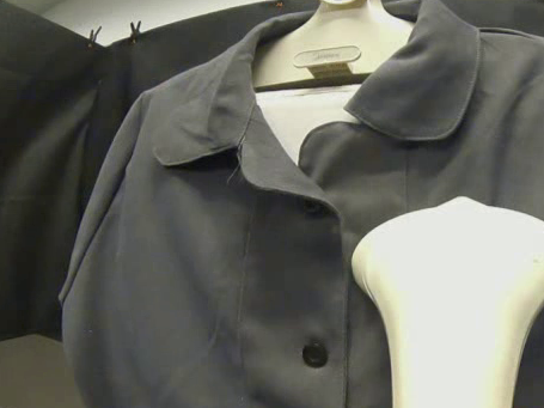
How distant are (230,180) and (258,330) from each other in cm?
11.3

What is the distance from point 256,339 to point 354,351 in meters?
0.064

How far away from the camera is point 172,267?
276 millimetres

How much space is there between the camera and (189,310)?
0.262 metres

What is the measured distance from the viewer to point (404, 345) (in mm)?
118

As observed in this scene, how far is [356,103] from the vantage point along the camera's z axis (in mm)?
239

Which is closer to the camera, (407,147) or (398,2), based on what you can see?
(407,147)

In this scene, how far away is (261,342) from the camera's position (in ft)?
0.761

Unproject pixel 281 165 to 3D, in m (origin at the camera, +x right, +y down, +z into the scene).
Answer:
(0.005, -0.026, 0.241)

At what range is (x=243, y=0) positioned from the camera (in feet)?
3.892

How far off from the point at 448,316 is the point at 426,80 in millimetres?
175

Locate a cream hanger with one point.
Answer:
[330, 46]

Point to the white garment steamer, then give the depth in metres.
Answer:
(456, 327), 0.110 metres

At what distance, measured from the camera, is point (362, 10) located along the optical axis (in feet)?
0.990

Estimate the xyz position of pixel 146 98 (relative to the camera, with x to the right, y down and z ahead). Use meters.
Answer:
(-0.135, -0.118, 0.366)

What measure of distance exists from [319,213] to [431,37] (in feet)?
0.502

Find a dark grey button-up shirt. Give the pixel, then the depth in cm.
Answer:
(211, 291), 25.7 cm

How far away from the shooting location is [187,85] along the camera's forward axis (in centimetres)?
33.9

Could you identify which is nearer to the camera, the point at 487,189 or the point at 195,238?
the point at 487,189

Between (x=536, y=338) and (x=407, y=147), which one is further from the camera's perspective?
(x=407, y=147)
